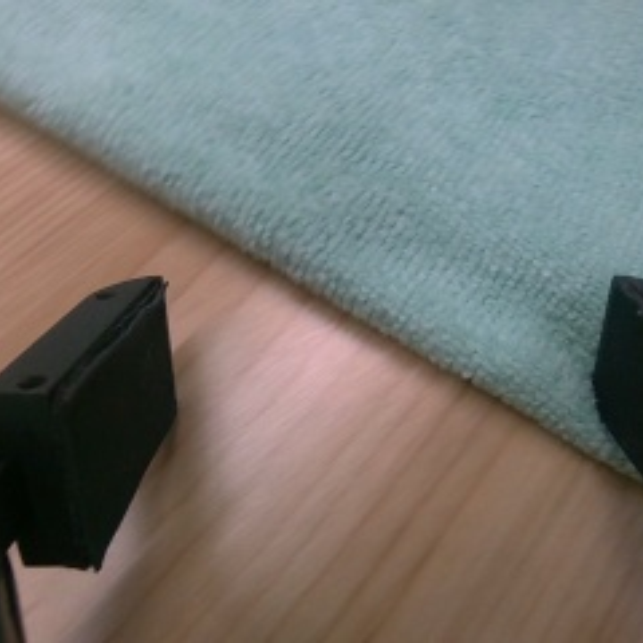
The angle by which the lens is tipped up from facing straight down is 25 degrees.
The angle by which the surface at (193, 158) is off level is 2 degrees.
